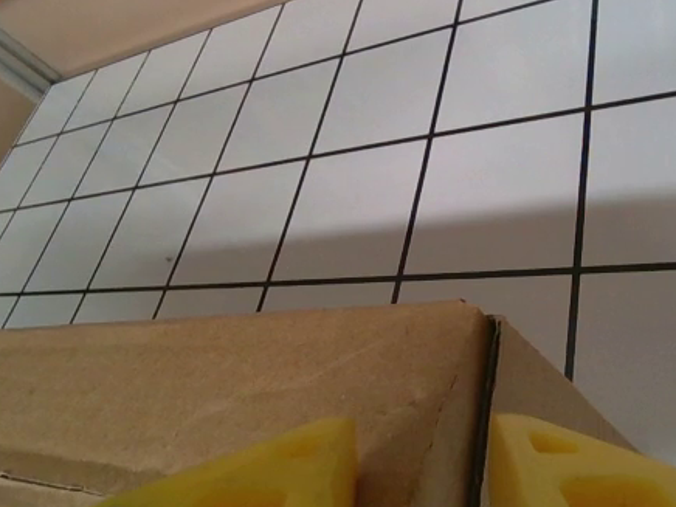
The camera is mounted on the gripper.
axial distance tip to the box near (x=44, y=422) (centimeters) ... 3.8
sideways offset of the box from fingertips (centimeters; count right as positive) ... -8.8
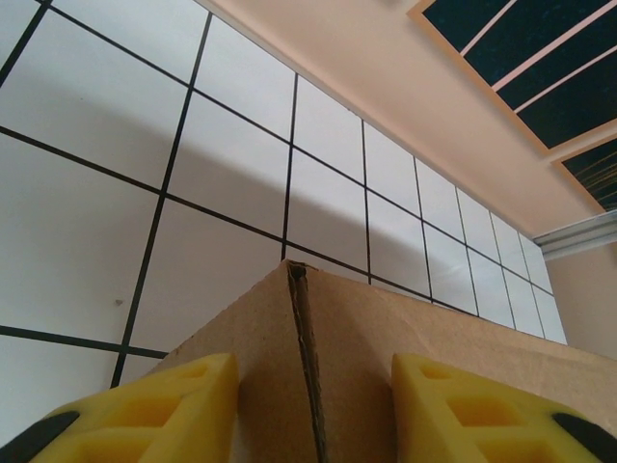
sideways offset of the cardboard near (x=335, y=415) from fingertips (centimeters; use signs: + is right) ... 0.4
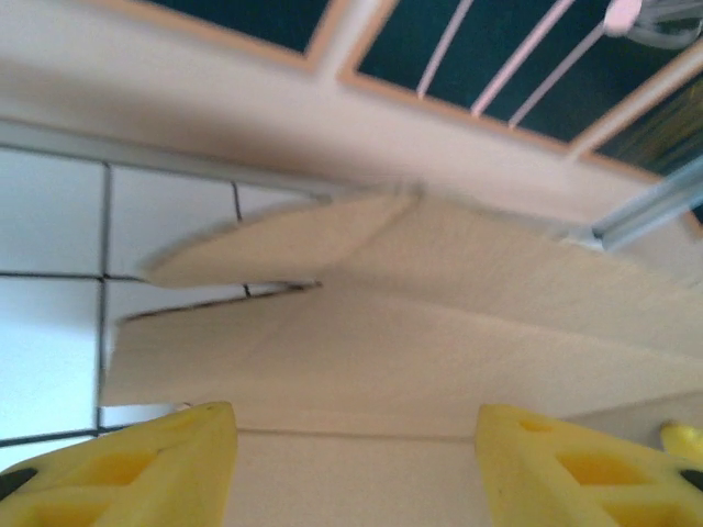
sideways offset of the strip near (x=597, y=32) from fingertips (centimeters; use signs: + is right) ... 21.3
